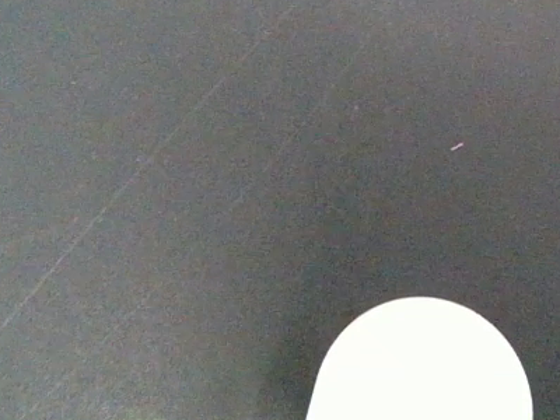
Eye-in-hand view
From this vantage point, how far off is the spot at pixel [191, 142]? Report lengths in cm. Leave out the unit.

13.8

does the spot at pixel [154, 81] sit further than 40 cm away from the lens
(Y/N)

N.

Estimate the distance from the camera to the spot at pixel [297, 130]. Report lengths in cm. Leave out the unit.

13.3

Kindly provide the distance between the spot at pixel [258, 374] and the spot at pixel [244, 109]. Report lengths in cm. Leave out the unit.

5.6

Please tell me the depth of the spot at pixel [258, 374] as seen from the camera. Report lengths in cm. Leave out the unit.

13.0

Find the depth of the spot at pixel [405, 158]. Report lengths in cm. Leave out the unit.

12.7

Depth to the spot at pixel [244, 109], please. Report lengths in cm. Leave out the unit.

13.6

Between the spot at pixel [297, 130] and the spot at pixel [191, 142], what's the distance? Report lengths in cm. Leave out the unit.

2.4

